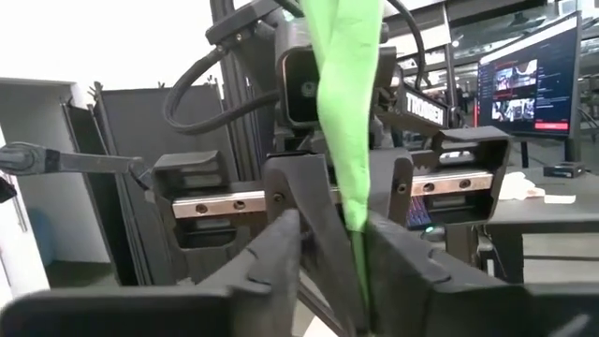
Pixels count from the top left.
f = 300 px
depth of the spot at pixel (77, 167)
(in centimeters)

59.8 centimeters.

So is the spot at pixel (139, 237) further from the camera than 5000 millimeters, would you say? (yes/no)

No.

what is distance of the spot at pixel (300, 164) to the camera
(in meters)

0.139 meters.

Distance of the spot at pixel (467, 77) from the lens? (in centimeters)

302.8 centimeters.

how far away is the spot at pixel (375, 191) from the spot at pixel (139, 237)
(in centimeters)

234.4 centimeters.

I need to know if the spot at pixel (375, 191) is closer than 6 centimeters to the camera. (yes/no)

No.

